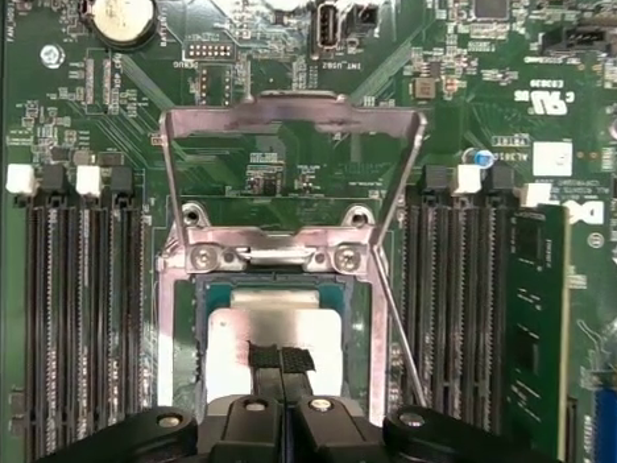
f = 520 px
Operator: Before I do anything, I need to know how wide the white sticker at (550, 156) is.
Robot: 1.4 cm
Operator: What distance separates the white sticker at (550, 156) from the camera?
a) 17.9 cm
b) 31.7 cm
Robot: a
